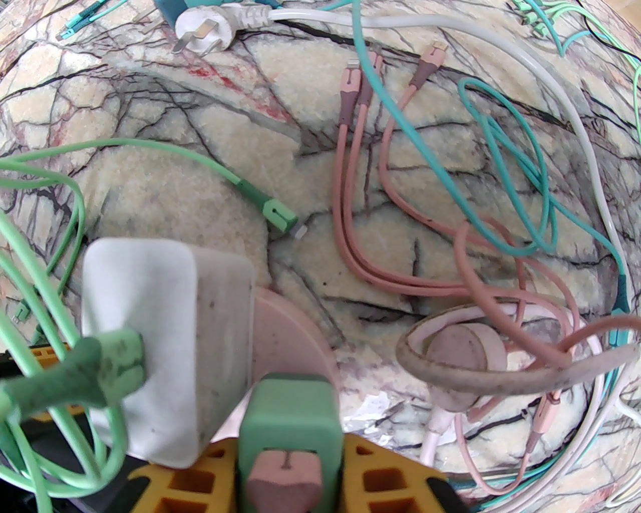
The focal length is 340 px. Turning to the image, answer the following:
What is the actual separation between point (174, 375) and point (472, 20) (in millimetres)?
228

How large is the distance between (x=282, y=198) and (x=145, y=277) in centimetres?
9.7

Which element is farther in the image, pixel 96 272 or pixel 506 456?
pixel 506 456

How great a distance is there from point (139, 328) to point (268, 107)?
12.8 centimetres

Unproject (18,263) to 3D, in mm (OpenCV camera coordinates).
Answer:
(-189, 3, 174)

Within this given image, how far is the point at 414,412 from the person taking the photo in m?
0.14

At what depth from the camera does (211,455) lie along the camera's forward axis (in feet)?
0.24

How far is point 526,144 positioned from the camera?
0.13 m

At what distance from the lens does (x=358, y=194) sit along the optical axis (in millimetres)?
145

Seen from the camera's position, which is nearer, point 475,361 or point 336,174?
point 475,361

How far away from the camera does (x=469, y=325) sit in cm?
11.6

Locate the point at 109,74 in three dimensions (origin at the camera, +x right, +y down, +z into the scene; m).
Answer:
(-0.116, -0.120, 0.166)

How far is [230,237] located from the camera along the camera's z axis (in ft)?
0.50

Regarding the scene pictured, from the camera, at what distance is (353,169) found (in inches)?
5.59

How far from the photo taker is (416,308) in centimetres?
14.0

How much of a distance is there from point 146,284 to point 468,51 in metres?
0.19

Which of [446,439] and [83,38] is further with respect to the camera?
[83,38]
